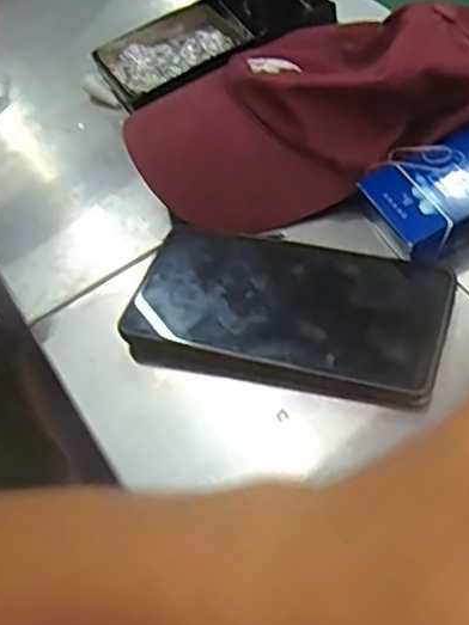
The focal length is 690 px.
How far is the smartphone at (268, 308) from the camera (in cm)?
35.6
